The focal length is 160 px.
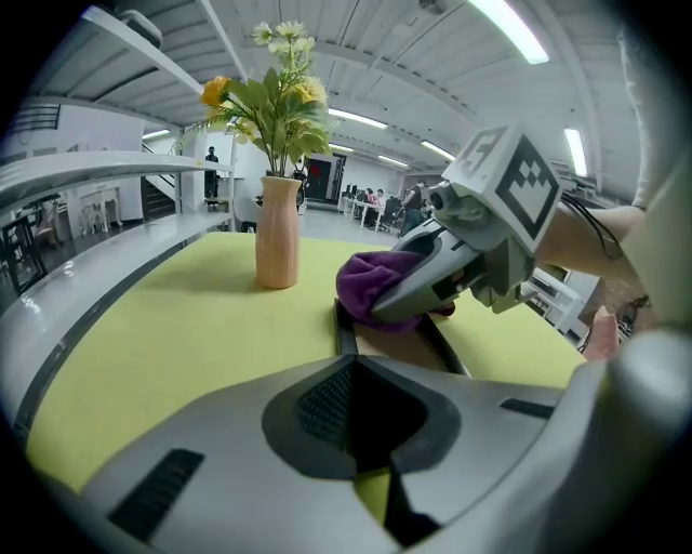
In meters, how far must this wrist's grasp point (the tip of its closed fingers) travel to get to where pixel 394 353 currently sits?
0.053

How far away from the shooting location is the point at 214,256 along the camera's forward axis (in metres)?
0.240

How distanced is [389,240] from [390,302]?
4.102 m

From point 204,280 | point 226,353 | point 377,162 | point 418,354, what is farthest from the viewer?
point 377,162

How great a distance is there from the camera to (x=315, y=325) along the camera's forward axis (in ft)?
0.541

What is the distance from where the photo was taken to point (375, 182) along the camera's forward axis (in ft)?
16.738

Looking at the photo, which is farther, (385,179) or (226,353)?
(385,179)

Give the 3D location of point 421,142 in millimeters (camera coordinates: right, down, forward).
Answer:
(1898, -3479, 3296)

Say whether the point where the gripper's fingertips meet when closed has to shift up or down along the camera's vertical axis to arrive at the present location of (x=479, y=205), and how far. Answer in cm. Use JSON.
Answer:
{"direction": "up", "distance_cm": 10.6}

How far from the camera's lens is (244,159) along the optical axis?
11.620 feet

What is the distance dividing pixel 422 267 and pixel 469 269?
0.038 meters

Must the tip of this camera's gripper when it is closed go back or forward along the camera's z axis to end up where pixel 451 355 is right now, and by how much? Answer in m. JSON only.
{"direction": "forward", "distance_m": 0.030}

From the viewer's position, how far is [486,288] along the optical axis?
0.399 ft

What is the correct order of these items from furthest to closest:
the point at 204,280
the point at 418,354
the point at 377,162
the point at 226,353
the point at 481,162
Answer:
the point at 377,162 > the point at 204,280 > the point at 418,354 > the point at 226,353 > the point at 481,162

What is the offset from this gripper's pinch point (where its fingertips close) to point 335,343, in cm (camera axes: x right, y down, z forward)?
(-1.9, 1.1, 3.9)

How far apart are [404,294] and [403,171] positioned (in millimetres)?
6400

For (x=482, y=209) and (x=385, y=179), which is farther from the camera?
(x=385, y=179)

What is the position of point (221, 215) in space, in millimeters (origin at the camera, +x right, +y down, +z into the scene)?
(-1122, -539, 1183)

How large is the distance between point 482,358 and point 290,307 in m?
0.240

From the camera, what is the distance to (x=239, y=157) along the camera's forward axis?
3463 mm

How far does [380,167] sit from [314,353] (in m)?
6.243

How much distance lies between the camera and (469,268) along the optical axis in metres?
0.110

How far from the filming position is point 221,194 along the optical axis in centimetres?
370.2

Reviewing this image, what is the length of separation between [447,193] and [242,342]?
22.1cm

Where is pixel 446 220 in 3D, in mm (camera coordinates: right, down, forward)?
(91, -52, 134)

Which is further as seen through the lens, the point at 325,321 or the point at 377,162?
the point at 377,162

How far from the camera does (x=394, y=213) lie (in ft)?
16.283
